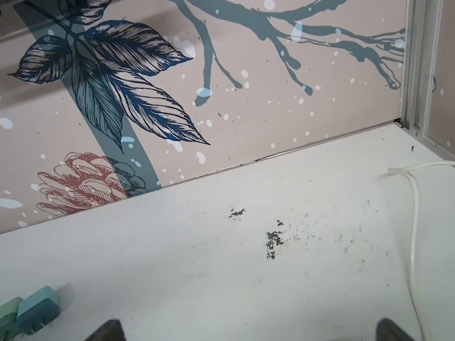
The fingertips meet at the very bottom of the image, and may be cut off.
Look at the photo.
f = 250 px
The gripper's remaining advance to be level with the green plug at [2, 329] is 0.16 metres.
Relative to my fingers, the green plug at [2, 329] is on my left.
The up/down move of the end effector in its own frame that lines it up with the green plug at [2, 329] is 0.22 metres down.
